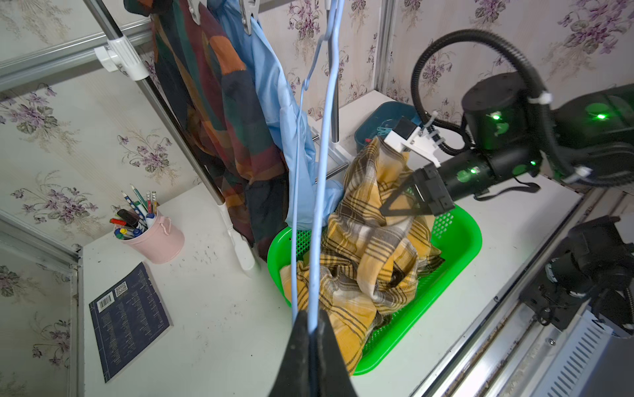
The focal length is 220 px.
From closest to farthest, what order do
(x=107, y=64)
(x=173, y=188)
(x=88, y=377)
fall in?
(x=107, y=64) → (x=88, y=377) → (x=173, y=188)

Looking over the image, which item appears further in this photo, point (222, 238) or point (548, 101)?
point (222, 238)

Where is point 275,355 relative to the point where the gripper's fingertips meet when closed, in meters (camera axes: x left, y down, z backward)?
(0.071, 0.230, -0.322)

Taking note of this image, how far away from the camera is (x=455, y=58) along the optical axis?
70.4 cm

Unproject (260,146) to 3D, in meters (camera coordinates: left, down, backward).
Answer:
(0.072, -0.063, -0.302)

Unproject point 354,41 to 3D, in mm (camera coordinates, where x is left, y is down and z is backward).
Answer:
(-147, -518, -798)

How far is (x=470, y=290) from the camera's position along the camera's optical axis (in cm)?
45.0

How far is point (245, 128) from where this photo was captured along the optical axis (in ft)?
0.907

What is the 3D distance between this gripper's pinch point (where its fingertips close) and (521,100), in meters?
0.291

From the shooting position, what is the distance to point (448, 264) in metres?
0.431

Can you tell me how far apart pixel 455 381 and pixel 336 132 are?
22.14 inches

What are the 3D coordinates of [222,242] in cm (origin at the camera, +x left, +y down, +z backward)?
(23.2, 11.3, -57.0)

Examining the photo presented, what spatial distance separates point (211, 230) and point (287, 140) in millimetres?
425

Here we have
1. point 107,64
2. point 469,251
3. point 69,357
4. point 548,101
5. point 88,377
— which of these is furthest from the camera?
point 69,357

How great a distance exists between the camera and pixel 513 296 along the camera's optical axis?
436mm

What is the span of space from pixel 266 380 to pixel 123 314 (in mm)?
345

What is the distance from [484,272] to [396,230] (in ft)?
0.924

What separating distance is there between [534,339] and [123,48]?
2.574ft

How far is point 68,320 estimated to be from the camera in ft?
1.769

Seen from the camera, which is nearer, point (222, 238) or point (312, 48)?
point (222, 238)

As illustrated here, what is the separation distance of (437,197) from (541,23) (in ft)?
1.897

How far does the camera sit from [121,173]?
58.9 centimetres

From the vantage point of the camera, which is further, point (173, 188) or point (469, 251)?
point (173, 188)

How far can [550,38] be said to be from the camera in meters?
0.525

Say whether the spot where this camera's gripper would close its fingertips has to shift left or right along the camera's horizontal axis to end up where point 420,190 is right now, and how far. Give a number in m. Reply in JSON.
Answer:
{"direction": "right", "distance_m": 0.151}

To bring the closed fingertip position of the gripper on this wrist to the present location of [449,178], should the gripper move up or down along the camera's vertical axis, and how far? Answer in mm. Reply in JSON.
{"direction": "up", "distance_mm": 72}

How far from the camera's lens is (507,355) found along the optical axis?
15.36 inches
